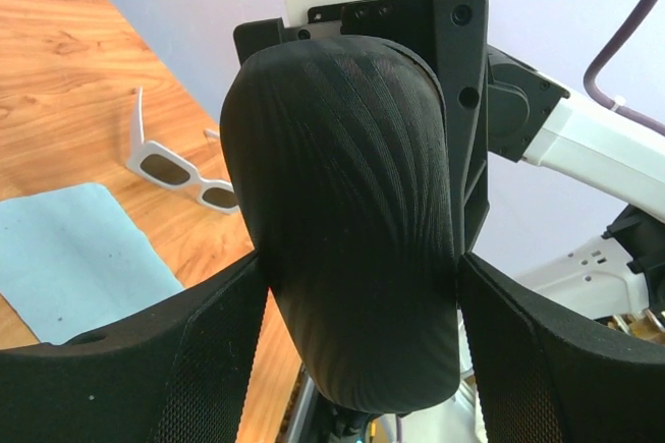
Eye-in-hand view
the light-blue cloth seen at <57, 244> side relative to gripper (left/right) = Left.
